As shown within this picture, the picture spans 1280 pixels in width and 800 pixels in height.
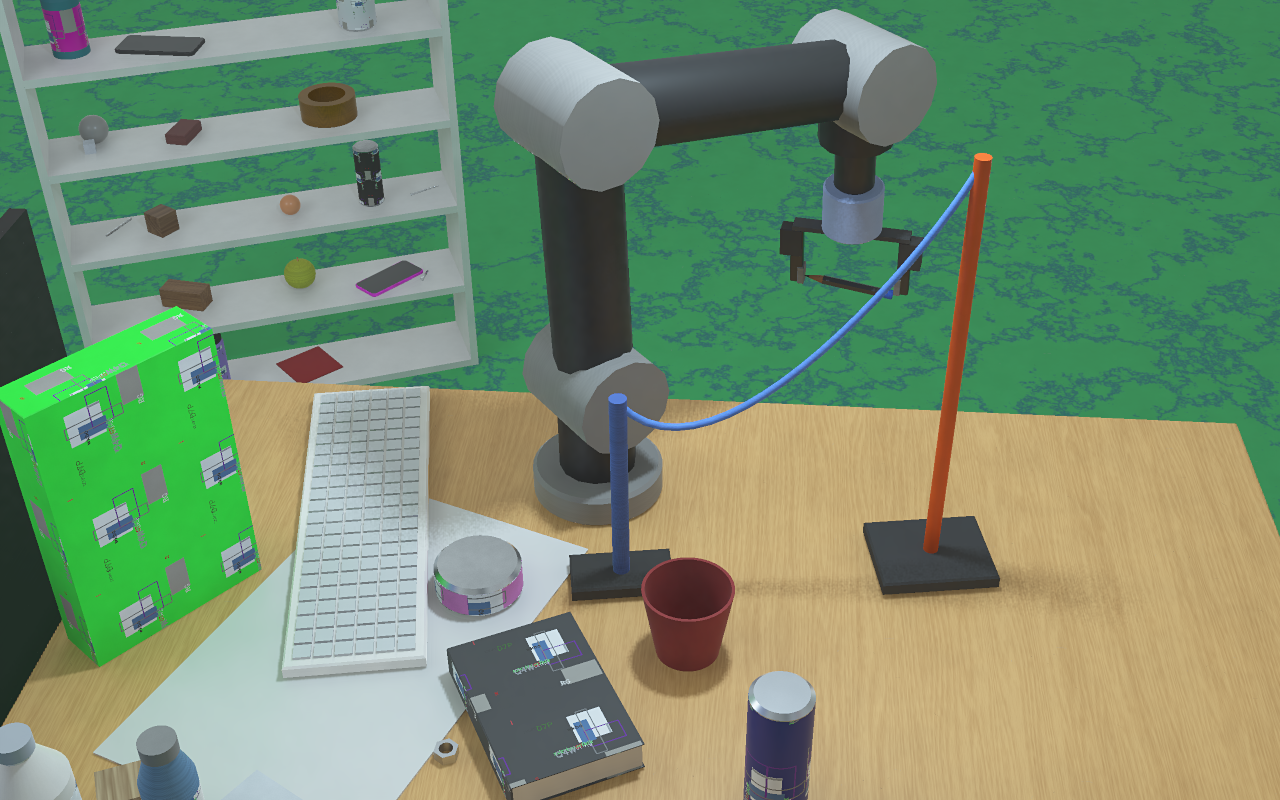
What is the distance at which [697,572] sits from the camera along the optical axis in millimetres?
1410

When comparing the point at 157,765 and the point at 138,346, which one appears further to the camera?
the point at 138,346

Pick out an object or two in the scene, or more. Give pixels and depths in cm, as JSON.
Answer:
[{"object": "nut", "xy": [446, 747], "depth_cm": 131.7}, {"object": "book", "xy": [544, 709], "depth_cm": 131.5}]

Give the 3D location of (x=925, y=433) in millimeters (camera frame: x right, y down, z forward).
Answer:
(315, 37, 1683)

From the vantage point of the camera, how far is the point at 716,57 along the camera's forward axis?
1.406 m

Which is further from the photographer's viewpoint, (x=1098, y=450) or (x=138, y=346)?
(x=1098, y=450)

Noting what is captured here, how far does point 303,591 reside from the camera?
1457 mm

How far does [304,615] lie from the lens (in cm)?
143.3

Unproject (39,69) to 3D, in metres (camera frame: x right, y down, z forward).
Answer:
(-1.126, -0.620, 2.857)

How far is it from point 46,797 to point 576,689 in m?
0.436

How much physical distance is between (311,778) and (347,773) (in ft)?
0.099

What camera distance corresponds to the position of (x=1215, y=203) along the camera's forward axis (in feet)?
13.318

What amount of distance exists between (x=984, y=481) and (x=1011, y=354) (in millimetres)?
1945

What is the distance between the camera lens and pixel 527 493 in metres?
1.604

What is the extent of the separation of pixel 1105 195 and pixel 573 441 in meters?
2.943

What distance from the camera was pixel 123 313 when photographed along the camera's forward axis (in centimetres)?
326.6

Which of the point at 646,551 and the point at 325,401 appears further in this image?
the point at 325,401

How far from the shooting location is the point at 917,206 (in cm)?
406.1
